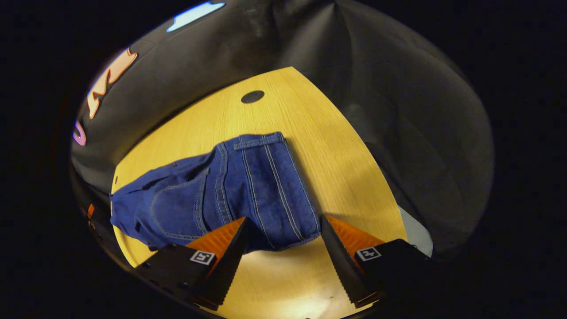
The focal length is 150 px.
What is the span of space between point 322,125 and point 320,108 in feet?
0.177

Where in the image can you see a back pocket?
(177,208)

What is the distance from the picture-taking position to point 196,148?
0.270 metres

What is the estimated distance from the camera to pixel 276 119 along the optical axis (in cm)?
26.8

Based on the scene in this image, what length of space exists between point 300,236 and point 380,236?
0.388 ft

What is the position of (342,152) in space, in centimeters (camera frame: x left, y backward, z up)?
(-9.0, -20.8, 1.8)

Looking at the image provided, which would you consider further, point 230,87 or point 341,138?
point 230,87

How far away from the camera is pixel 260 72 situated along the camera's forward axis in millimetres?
335

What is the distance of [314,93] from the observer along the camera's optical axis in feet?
0.964

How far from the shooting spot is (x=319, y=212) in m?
0.170

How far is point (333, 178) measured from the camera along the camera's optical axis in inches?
7.43

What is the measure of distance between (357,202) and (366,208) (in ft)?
0.052

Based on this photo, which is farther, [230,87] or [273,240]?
[230,87]

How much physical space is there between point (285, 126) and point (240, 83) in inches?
10.12

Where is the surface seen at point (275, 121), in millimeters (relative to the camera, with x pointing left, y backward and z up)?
(16, -264, 90)

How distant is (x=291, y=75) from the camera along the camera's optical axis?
35.0cm

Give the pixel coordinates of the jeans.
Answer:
(248, 177)

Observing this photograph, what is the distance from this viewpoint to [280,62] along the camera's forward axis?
0.320 m

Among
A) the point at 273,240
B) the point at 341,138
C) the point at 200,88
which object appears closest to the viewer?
the point at 273,240
